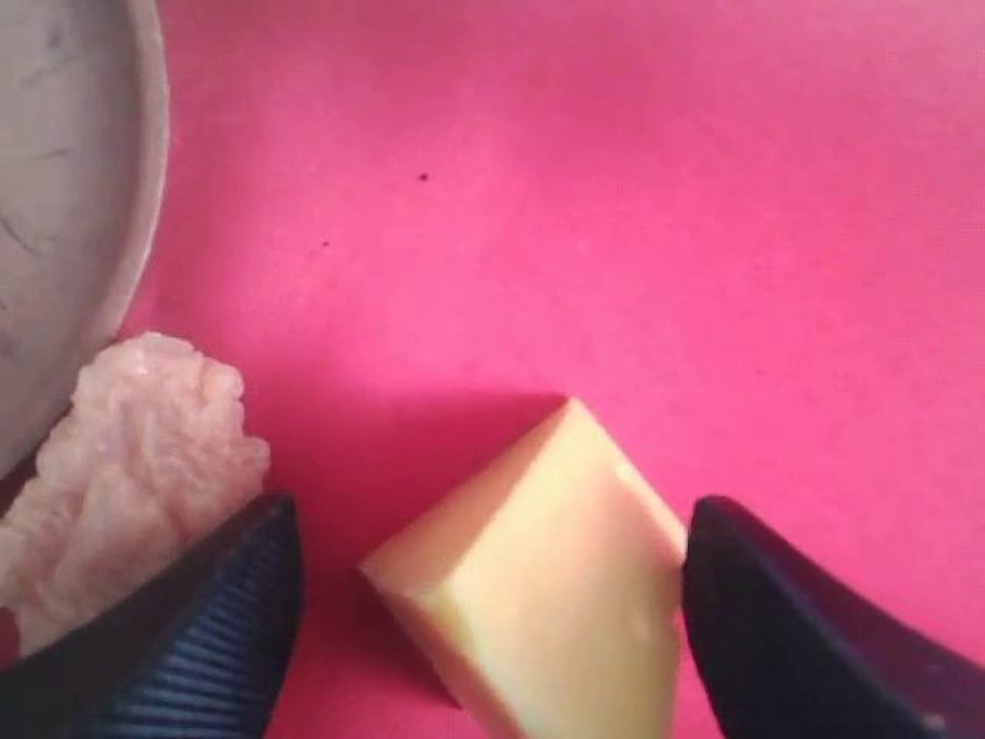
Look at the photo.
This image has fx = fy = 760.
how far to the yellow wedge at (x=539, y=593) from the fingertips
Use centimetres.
approx 2.0 cm

